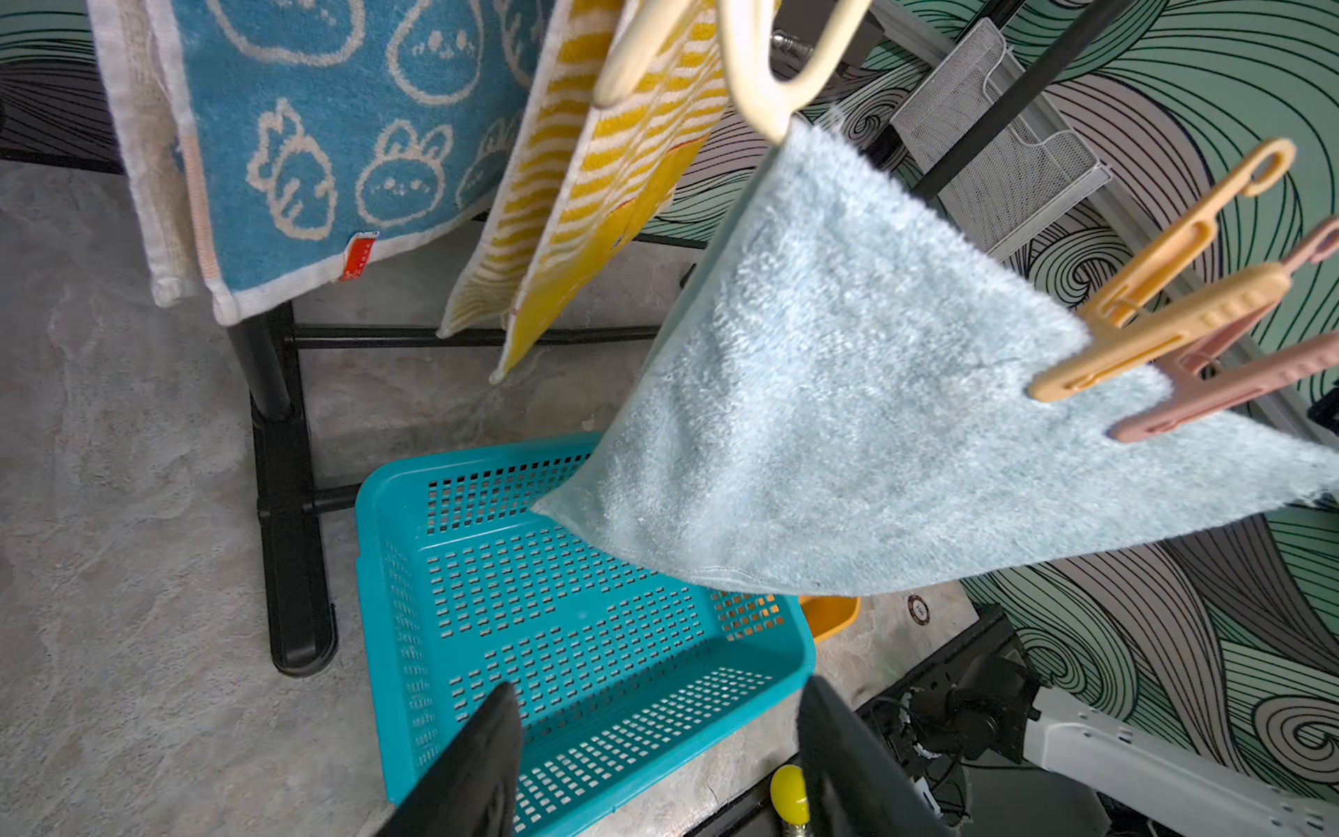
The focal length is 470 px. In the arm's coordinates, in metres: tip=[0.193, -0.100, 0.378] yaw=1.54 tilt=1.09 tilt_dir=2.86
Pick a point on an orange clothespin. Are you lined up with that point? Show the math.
Orange clothespin: at (1158, 319)
Where the gripper would land, going straight down: (463, 732)
Gap right in the picture ≈ 0.120 m
Gap up in the picture ≈ 0.084 m
Picture right, in the arm's axes = (cos(yaw), sin(yaw)) = (cos(1.54), sin(1.54)) = (0.031, 1.000)
Picture up, in the arm's axes = (-sin(yaw), cos(yaw)) = (-1.000, 0.031)
Move = gap right · picture right + gap up · picture up = 0.120 · (0.031, 1.000) + 0.084 · (-1.000, 0.031) = (-0.080, 0.123) m
New position = tip + move = (0.193, -0.100) + (-0.080, 0.123) = (0.113, 0.023) m
Distance to move = √((-0.080)² + 0.123²) = 0.147 m
Lined up (within 0.02 m)? 0.147 ≥ 0.02, so no
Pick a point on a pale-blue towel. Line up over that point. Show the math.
Pale-blue towel: at (833, 405)
Where the gripper would land, going straight down: (463, 732)
Gap right in the picture ≈ 0.070 m
Gap up in the picture ≈ 0.087 m
Picture right, in the arm's axes = (cos(yaw), sin(yaw)) = (cos(1.54), sin(1.54)) = (0.031, 1.000)
Picture up, in the arm's axes = (-sin(yaw), cos(yaw)) = (-1.000, 0.031)
Move = gap right · picture right + gap up · picture up = 0.070 · (0.031, 1.000) + 0.087 · (-1.000, 0.031) = (-0.085, 0.073) m
New position = tip + move = (0.193, -0.100) + (-0.085, 0.073) = (0.108, -0.027) m
Distance to move = √((-0.085)² + 0.073²) = 0.112 m
Lined up before the move (within 0.02 m)? 0.112 ≥ 0.02, so no
